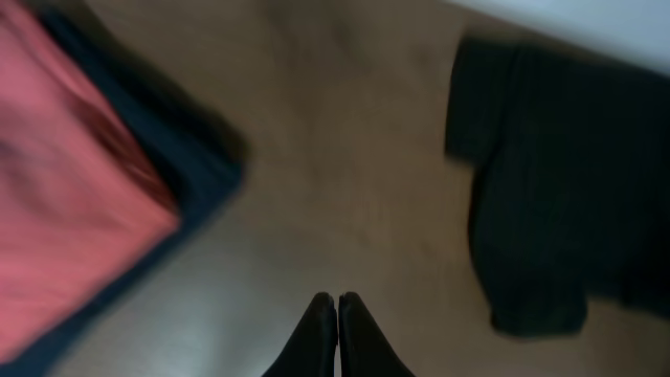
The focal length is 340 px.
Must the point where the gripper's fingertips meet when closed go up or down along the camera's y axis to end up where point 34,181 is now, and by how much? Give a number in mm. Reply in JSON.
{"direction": "up", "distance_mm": 40}

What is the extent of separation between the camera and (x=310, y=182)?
1.355ft

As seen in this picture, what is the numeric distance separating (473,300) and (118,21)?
0.55m

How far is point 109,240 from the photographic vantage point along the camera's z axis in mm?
256

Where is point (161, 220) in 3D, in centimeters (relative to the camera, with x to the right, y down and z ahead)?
(-14.0, 2.5, 26.8)

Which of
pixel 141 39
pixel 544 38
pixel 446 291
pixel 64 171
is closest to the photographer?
pixel 64 171

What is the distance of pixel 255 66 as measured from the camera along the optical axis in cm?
40.8

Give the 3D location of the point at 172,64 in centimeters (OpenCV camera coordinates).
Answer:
(-19.0, -14.3, 38.6)

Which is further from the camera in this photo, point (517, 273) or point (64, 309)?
point (517, 273)

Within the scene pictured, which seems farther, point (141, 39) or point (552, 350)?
point (552, 350)

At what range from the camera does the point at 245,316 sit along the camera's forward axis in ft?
1.26

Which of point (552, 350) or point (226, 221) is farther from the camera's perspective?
point (552, 350)

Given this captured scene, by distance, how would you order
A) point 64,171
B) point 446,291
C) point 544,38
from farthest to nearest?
point 544,38 → point 446,291 → point 64,171

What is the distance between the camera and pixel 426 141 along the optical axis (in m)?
0.45

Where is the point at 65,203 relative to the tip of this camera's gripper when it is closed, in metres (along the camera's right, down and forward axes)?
(-0.204, -0.023, 0.158)

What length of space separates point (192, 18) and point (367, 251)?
1.143 feet

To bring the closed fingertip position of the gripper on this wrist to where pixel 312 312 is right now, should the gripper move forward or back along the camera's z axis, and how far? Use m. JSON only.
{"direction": "back", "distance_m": 0.018}

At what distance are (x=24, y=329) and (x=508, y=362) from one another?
0.53m

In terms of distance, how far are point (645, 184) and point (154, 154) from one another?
2.281ft

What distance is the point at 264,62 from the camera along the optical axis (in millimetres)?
410

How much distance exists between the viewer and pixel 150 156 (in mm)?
291

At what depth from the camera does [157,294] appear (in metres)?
0.36

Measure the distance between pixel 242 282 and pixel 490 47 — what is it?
463 mm

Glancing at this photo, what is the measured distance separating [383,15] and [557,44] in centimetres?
28.2

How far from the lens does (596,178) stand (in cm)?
51.6

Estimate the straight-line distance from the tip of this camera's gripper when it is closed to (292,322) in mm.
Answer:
329

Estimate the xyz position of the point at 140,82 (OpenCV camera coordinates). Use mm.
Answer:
(-221, -120, 377)
